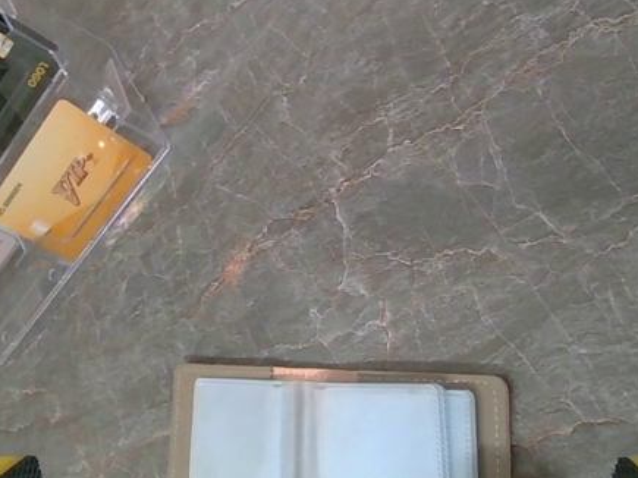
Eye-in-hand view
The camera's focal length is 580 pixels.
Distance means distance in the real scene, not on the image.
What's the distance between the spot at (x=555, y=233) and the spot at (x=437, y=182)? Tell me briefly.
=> Close to 49mm.
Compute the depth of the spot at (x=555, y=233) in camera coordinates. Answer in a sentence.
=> The depth is 198mm.
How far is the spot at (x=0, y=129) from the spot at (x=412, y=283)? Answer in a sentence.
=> It's about 243mm.
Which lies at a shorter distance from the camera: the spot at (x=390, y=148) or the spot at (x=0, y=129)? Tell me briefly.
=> Should be the spot at (x=390, y=148).
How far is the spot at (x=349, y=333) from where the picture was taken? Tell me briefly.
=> 236mm.
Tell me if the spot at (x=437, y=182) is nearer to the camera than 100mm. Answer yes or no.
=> no
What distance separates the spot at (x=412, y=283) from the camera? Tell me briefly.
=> Depth: 224mm.
